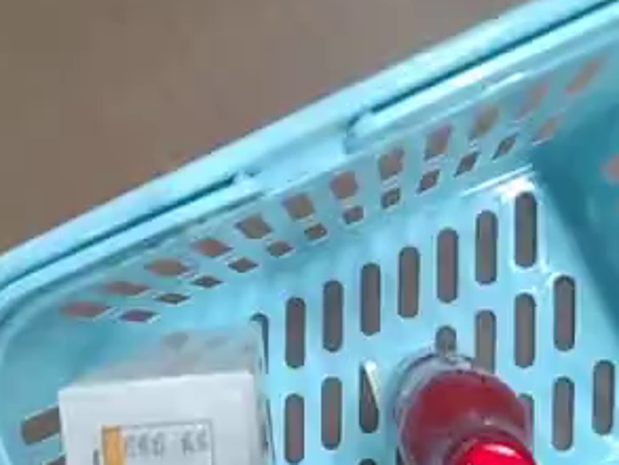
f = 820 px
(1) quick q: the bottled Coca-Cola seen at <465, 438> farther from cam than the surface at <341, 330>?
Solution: no
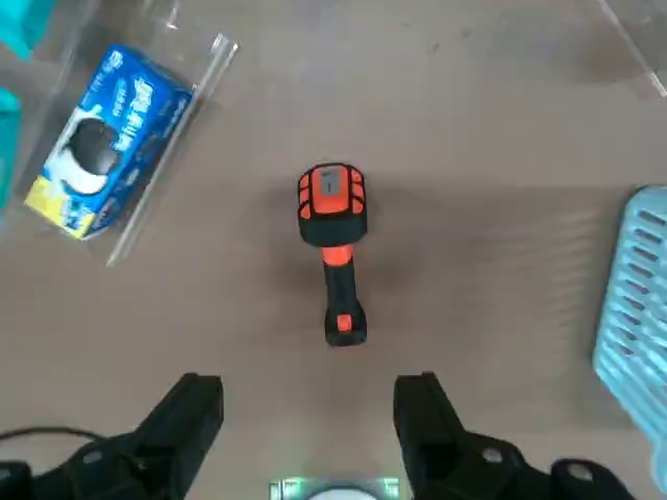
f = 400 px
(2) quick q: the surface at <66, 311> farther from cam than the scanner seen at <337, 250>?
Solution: yes
